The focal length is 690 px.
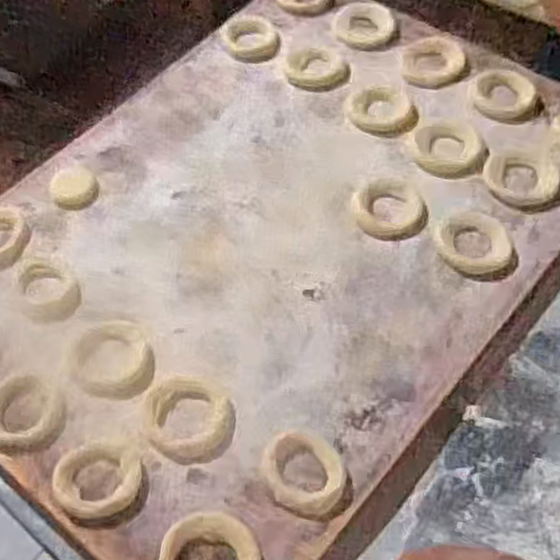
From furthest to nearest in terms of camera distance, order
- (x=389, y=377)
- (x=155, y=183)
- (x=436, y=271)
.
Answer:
(x=155, y=183) → (x=436, y=271) → (x=389, y=377)

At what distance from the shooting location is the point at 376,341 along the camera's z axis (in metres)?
0.560

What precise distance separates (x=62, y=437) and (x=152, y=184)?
26.4 cm

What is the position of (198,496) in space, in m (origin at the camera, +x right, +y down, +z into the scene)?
(-0.058, 0.155, 0.481)

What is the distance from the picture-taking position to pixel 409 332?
564 mm

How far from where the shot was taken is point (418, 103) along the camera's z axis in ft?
2.296

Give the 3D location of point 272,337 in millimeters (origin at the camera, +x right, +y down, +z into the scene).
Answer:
(-6, 47, 559)

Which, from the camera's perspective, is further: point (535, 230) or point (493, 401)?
point (535, 230)

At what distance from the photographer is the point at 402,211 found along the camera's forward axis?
0.630 m

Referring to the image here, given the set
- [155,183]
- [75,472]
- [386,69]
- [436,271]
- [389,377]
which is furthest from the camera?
[386,69]

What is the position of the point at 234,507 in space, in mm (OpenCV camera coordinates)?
(-32, 161, 477)

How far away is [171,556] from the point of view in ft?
1.459

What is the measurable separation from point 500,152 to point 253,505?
40.4 centimetres

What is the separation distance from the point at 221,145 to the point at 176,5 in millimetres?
1607

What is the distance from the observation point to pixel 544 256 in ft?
1.990

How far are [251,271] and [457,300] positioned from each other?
0.174 m

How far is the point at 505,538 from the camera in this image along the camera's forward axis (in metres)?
0.488

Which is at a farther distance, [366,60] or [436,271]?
[366,60]

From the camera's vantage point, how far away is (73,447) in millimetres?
494

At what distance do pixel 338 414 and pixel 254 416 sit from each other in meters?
0.063

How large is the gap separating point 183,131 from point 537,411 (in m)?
0.416

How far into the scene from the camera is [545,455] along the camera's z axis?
525mm

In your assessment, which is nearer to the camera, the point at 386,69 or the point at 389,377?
the point at 389,377
